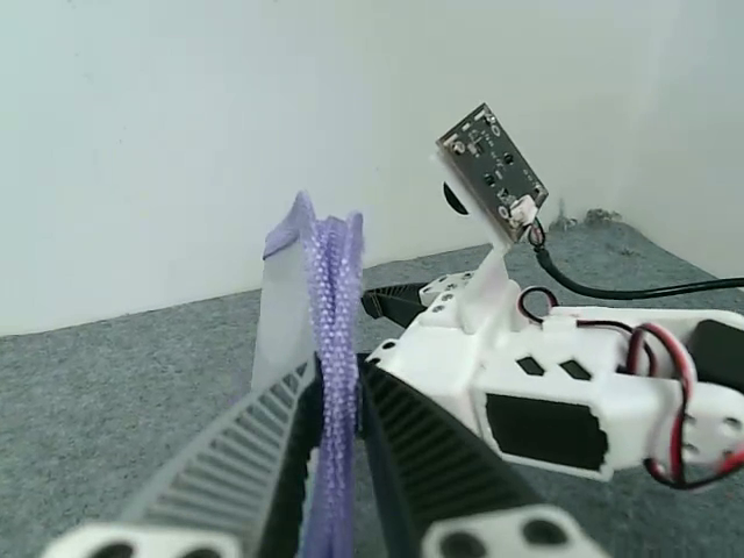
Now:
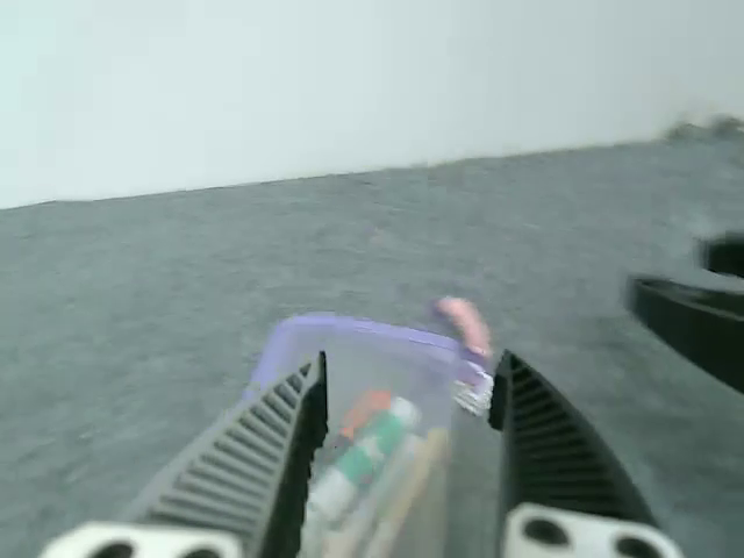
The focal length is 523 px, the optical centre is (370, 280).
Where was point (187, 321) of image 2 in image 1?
[140, 435]
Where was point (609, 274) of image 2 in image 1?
hidden
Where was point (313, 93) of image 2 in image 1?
[244, 222]
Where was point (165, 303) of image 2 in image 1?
[118, 421]
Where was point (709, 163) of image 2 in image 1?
[585, 249]
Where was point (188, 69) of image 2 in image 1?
[133, 212]
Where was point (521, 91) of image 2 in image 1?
[421, 205]
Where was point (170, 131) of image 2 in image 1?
[116, 265]
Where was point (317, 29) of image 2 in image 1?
[245, 172]
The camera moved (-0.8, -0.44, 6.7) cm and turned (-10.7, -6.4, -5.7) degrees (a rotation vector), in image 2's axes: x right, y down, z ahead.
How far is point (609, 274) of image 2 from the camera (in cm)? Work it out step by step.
Same point in image 1: hidden, so can't triangulate
Estimated depth ~ 46.4 cm
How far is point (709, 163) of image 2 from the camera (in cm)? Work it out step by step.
Same point in image 1: (585, 249)
Lens distortion: small
With the camera's turn undone = (585, 249) rotated by (10.7, 6.4, 5.7) degrees = (671, 171)
Disparity in x = 671 - 709 = -38 px
Pixels from centre = 671 - 370 = 301 px
Depth = (focal length * move right - pixels from centre * move ahead) / disparity = (523 * (-0.8) - 301 * 6.7) / (-38) = (-418.4 - 2016.7) / (-38) = -2435.1 / (-38) = 64.1 cm
